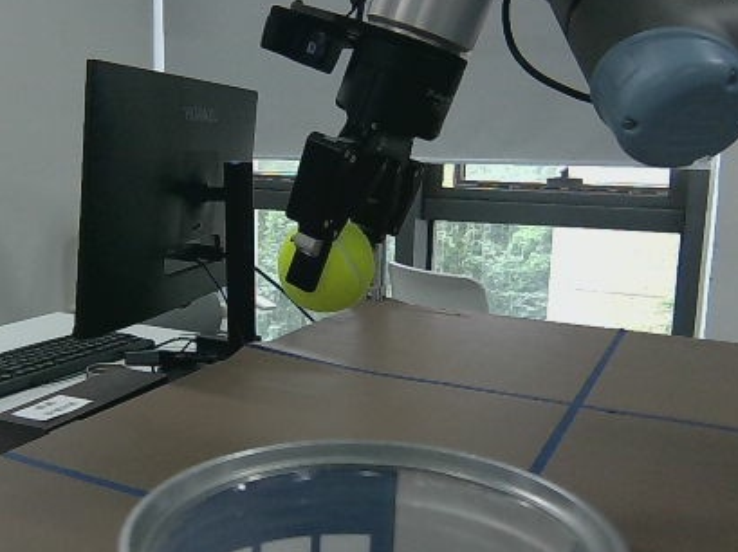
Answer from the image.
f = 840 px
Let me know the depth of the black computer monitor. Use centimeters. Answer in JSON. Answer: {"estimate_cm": 110.4}
